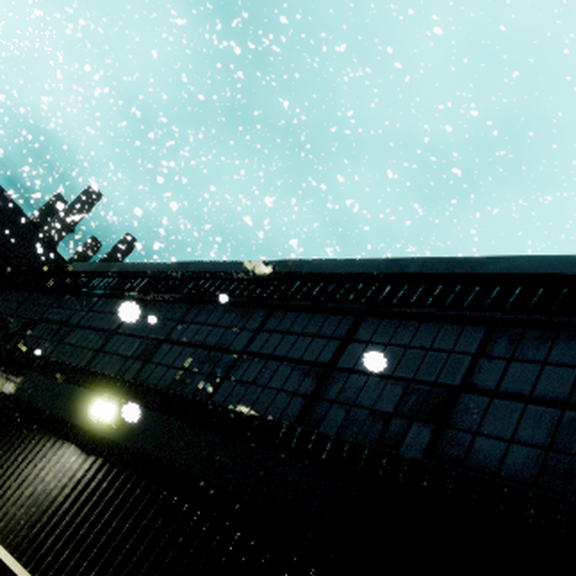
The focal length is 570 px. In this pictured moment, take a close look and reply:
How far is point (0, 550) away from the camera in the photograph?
16.5 feet

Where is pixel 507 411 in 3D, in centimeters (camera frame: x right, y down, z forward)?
(153, 91, 435)

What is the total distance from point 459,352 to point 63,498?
4.09 m

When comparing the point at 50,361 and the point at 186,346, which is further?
the point at 50,361

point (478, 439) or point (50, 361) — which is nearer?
point (478, 439)

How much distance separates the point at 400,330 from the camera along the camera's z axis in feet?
17.9

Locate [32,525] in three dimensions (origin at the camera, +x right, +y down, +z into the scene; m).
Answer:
(-2.63, 2.47, 5.41)

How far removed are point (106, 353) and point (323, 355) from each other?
11.6 ft

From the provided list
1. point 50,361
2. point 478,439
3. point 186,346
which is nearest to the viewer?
point 478,439

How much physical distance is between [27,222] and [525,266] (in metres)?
28.7

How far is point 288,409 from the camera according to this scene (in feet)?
17.4

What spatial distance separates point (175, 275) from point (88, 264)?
101 inches

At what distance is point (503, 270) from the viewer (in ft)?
16.6

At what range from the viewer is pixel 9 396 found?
25.4 ft

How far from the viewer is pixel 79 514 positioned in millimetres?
5229

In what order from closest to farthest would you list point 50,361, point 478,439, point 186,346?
point 478,439
point 186,346
point 50,361

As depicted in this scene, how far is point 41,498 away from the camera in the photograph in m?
5.67

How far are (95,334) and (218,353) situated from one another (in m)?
2.78

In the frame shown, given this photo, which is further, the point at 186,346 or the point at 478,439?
the point at 186,346

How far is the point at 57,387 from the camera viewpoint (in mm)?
7283

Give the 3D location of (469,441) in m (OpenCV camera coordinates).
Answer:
(1.27, 1.12, 4.28)

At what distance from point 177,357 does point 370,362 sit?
10.2ft

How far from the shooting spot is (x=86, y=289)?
946cm
